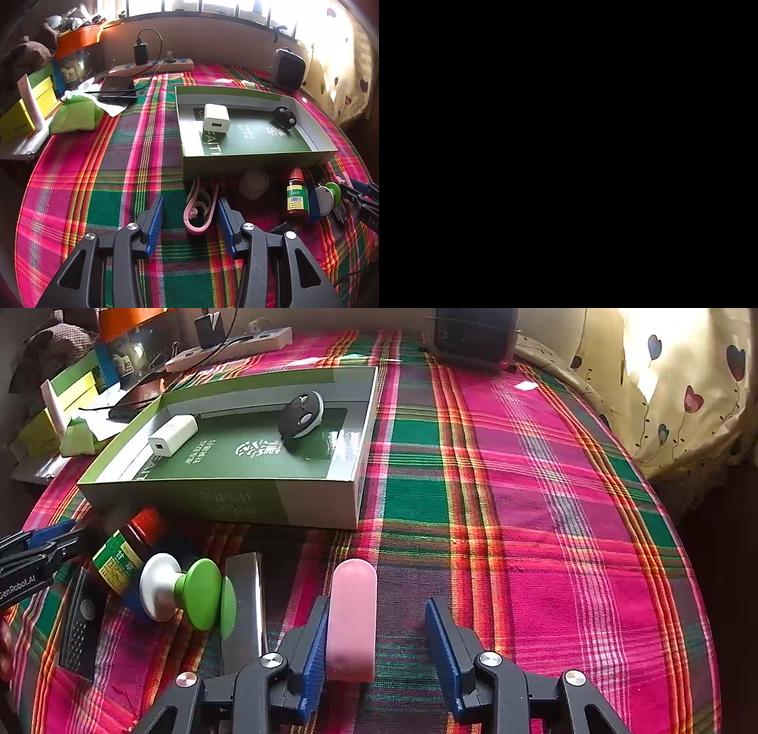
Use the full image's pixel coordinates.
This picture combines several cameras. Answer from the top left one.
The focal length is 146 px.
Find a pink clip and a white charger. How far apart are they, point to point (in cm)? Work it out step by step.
Pink clip: pixel (200, 209), depth ~ 12.1 cm
White charger: pixel (216, 118), depth ~ 17.1 cm
Difference across the image ~ 9.7 cm
Depth difference = 17.1 - 12.1 = 5.0 cm
Distance = sqrt(difference across the image**2 + depth difference**2) = sqrt(9.7**2 + 5.0**2) = 10.9 cm
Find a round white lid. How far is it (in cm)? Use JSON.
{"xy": [253, 186], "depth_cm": 11.9}
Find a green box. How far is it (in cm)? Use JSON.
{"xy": [258, 163], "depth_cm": 12.6}
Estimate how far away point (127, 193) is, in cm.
13.0
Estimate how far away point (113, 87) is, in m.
0.234
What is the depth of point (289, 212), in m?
0.095
